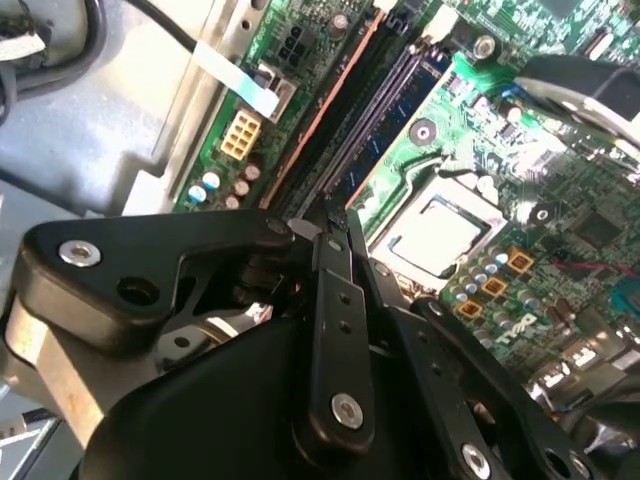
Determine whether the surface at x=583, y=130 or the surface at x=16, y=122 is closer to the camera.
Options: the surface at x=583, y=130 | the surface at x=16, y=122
the surface at x=583, y=130
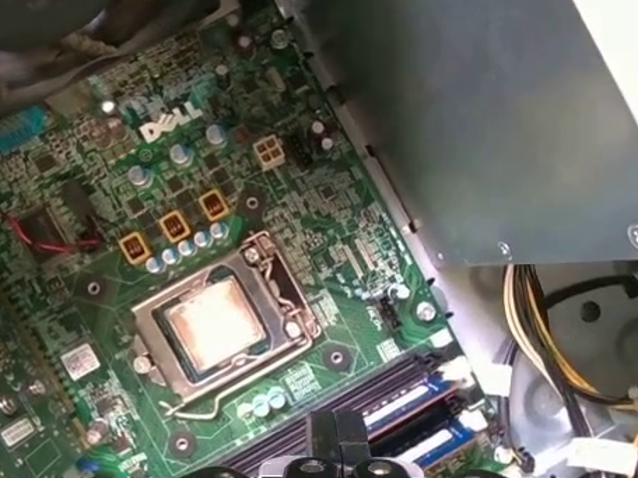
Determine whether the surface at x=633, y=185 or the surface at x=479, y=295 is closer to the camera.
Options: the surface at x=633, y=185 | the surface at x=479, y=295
the surface at x=633, y=185
